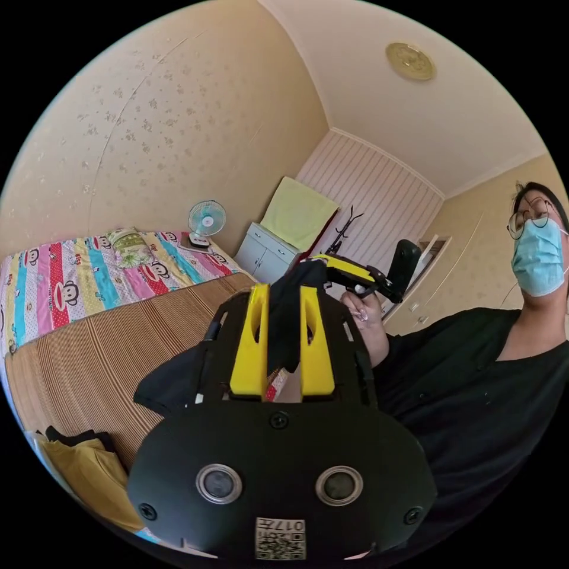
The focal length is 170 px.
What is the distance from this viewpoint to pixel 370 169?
207.8cm

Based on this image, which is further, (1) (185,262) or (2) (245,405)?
(1) (185,262)

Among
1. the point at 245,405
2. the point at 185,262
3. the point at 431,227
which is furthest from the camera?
the point at 431,227

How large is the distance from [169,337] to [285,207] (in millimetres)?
2280

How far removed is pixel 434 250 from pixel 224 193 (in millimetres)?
2518

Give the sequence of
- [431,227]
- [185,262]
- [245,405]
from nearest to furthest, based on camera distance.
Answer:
[245,405] → [185,262] → [431,227]

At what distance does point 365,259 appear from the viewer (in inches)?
93.62

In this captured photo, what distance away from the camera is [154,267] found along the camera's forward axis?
952 millimetres

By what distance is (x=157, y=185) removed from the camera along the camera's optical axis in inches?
37.49

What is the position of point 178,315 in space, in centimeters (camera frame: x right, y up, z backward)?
(-60.9, -13.8, -81.5)

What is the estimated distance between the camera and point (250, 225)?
8.105 ft

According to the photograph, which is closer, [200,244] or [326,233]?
[200,244]

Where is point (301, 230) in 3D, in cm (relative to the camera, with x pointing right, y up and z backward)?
(21.5, 88.3, -234.1)

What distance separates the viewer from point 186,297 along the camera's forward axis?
0.95m

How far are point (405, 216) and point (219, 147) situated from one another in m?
2.64

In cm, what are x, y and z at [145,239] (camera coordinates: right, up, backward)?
(-119.1, 43.6, -106.5)

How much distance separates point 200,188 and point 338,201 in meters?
2.00

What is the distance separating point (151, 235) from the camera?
3.779ft

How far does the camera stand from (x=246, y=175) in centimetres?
170.0

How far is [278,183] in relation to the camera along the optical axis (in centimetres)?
228.5

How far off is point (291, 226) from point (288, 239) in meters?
0.19

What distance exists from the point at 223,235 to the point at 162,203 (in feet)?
3.42
